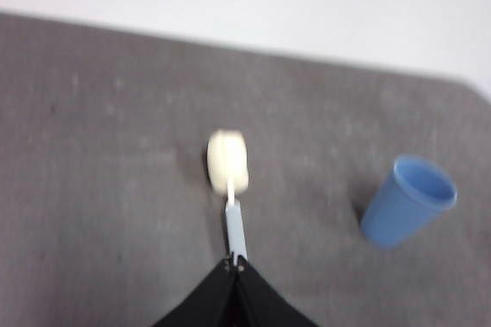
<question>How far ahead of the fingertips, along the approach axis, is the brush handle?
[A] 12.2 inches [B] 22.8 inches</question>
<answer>[A] 12.2 inches</answer>
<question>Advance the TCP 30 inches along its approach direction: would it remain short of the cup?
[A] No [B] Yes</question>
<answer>[A] No</answer>
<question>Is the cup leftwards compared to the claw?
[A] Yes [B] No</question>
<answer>[B] No</answer>
